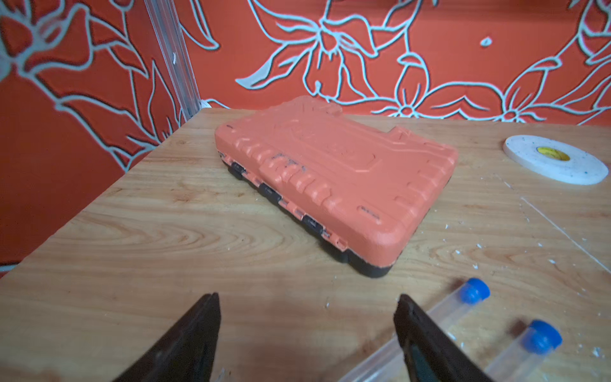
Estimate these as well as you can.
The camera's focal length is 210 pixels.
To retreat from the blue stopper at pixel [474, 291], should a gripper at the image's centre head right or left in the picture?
left
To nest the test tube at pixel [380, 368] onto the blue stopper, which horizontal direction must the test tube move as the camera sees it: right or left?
right
